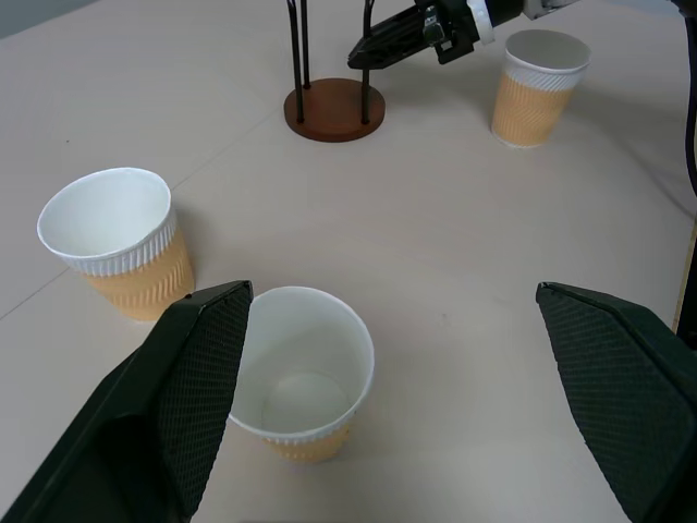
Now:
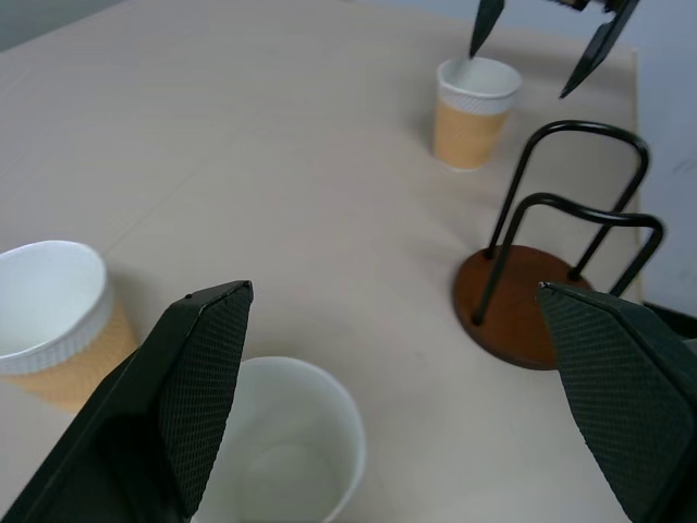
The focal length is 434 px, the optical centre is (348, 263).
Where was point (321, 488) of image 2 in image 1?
[335, 416]
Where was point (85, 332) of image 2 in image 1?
[149, 248]
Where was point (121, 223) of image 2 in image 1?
[189, 163]
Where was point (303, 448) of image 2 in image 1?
[323, 379]
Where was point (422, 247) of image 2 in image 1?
[464, 216]
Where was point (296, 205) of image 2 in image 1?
[350, 163]
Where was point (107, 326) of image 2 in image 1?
[168, 246]
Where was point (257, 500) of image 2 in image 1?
[278, 416]
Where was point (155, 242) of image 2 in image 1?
[217, 183]
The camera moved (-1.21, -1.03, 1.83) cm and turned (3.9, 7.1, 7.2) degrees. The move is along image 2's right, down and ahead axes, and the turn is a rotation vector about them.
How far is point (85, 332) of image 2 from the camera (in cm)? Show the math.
Match in image 1: (149, 248)
Lens distortion: small
Corrected for the turn = (149, 248) rotated by (-3.9, -7.1, -7.2) degrees = (81, 308)
Disparity in y = 308 − 332 = -24 px
Pixels from centre = 308 − 263 = 45 px
Depth = (focal length × move down − pixels from centre × move ahead) ÷ disparity = (434 × (-1.03) − 45 × 1.83) ÷ (-24) = (-447.02 − 82.35) ÷ (-24) = -529.37 ÷ (-24) = 22.1 cm
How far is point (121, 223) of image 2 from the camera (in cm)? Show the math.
Match in image 1: (189, 163)
Lens distortion: small
Corrected for the turn = (189, 163) rotated by (-3.9, -7.1, -7.2) degrees = (117, 214)
Disparity in y = 214 − 223 = -9 px, too small to triangulate
Estimated depth ≈ 37.1 cm
